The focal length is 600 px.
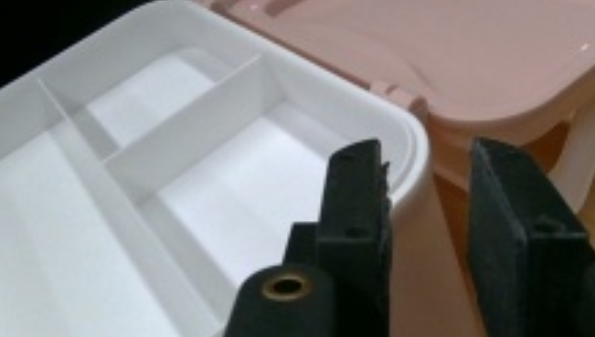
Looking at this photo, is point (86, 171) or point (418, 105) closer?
point (418, 105)

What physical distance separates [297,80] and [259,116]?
0.093 feet

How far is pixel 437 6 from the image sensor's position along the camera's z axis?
0.29 metres

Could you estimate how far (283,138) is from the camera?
23.7cm

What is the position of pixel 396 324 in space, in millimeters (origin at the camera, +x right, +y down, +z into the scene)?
(31, 48, 183)

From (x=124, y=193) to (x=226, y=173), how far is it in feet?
0.13

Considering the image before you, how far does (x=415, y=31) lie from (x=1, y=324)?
0.683 feet

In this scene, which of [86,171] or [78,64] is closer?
[86,171]

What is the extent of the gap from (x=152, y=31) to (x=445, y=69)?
155 millimetres

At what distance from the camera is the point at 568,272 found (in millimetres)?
64

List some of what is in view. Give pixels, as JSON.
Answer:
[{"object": "tray", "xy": [138, 187]}]

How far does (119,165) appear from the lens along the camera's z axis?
0.23 metres

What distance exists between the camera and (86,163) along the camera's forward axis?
263 millimetres

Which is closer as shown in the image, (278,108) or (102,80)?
(278,108)

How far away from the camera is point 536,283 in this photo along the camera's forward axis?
6.4 cm

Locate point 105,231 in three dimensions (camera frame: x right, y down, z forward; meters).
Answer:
(-0.072, 0.024, 0.239)

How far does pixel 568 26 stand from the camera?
245mm

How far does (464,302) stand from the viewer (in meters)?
0.20
